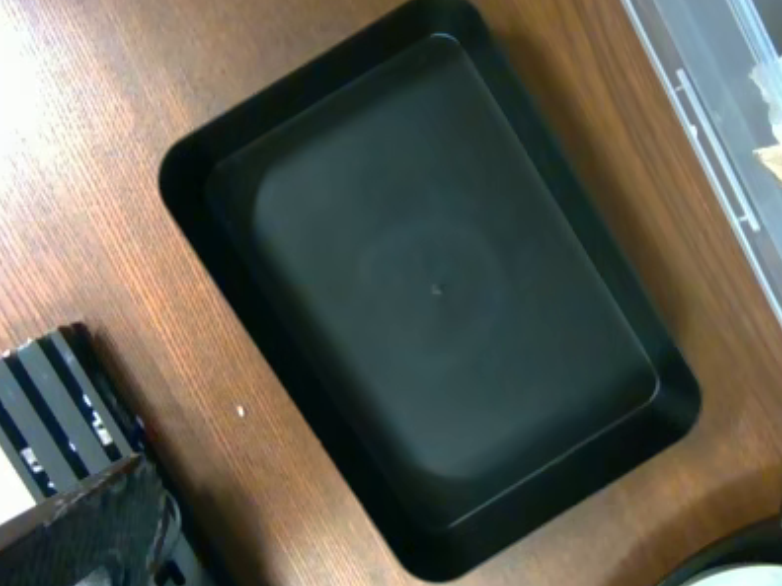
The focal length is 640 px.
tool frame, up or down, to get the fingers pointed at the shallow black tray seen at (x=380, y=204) down
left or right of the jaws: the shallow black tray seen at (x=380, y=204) left
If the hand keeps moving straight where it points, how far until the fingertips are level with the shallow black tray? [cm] ~27.1 centimeters
